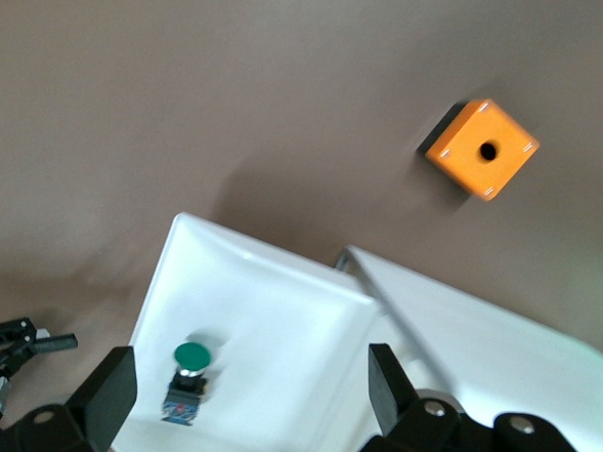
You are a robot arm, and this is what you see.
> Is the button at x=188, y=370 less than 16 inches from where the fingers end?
yes
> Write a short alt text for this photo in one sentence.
A robot gripper above a white tray holding a green push button, with an orange box with a hole in it nearby.
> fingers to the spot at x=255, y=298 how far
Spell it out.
ten inches
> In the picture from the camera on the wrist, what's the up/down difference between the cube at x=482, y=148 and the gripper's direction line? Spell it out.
up by four inches
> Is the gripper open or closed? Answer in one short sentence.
The gripper is open, with its two black fingers spread apart.
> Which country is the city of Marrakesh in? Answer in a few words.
Morocco
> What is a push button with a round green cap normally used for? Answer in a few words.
Starting or switching on equipment
